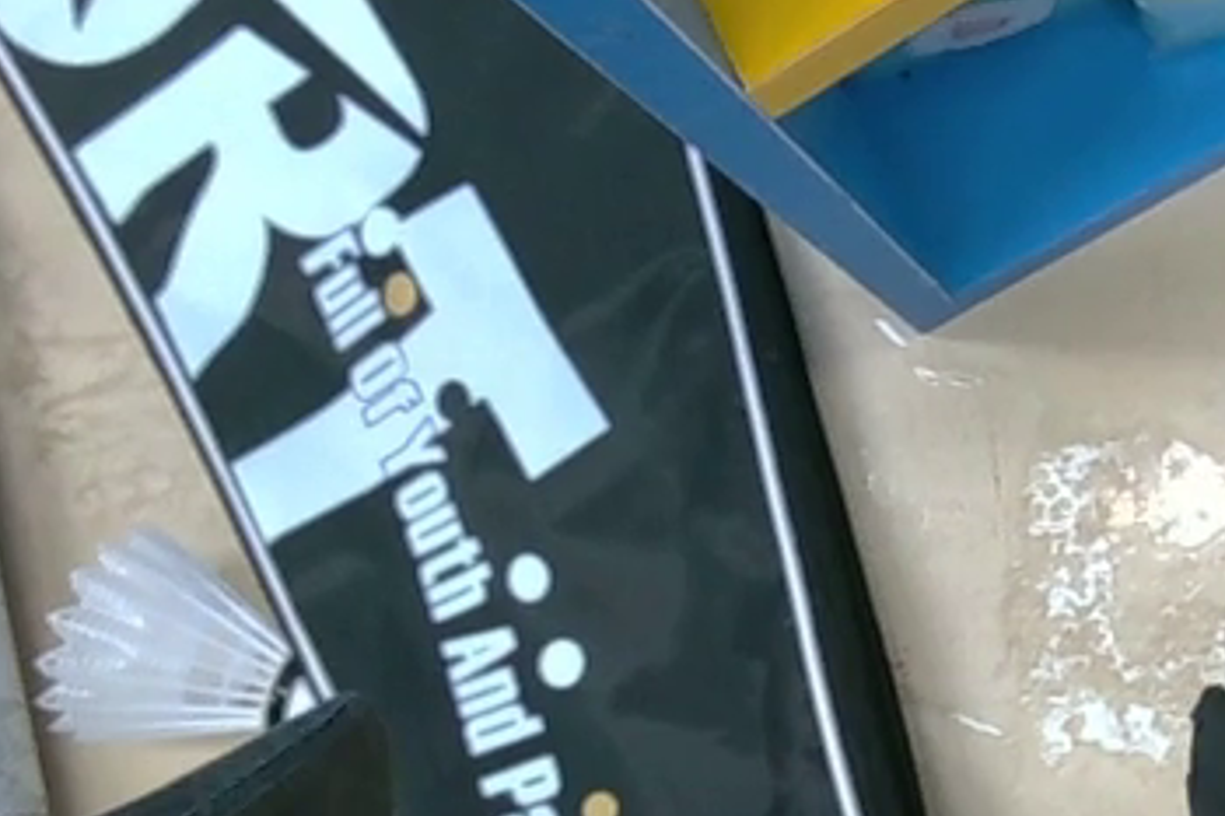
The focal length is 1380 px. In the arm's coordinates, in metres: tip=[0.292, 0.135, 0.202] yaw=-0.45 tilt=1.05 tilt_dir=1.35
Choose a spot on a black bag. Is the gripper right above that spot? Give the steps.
Black bag: pixel (470, 334)
Spot straight below the gripper: (1088, 734)
Gap right in the image ~ -0.154 m
Gap up in the image ~ 0.105 m
Image right, in the arm's axes = (cos(yaw), sin(yaw)) = (cos(-0.45), sin(-0.45)) = (0.900, -0.435)
Image up, in the arm's axes = (-sin(yaw), cos(yaw)) = (0.435, 0.900)
Move = gap right * image right + gap up * image up = -0.154 * (0.900, -0.435) + 0.105 * (0.435, 0.900) = (-0.093, 0.161) m
Goal = tip + move = (0.292, 0.135) + (-0.093, 0.161) = (0.199, 0.296) m
Length of the move = sqrt((-0.093)**2 + 0.161**2) = 0.186 m
Lined up (within 0.02 m)? 0.186 >= 0.02, so no
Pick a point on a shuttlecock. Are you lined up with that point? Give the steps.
Shuttlecock: pixel (159, 649)
Spot straight below the gripper: (1088, 734)
Gap right in the image ~ -0.236 m
Gap up in the image ~ 0.022 m
Image right, in the arm's axes = (cos(yaw), sin(yaw)) = (cos(-0.45), sin(-0.45)) = (0.900, -0.435)
Image up, in the arm's axes = (-sin(yaw), cos(yaw)) = (0.435, 0.900)
Move = gap right * image right + gap up * image up = -0.236 * (0.900, -0.435) + 0.022 * (0.435, 0.900) = (-0.203, 0.122) m
Goal = tip + move = (0.292, 0.135) + (-0.203, 0.122) = (0.089, 0.257) m
Length of the move = sqrt((-0.203)**2 + 0.122**2) = 0.237 m
Lined up (within 0.02 m)? 0.237 >= 0.02, so no
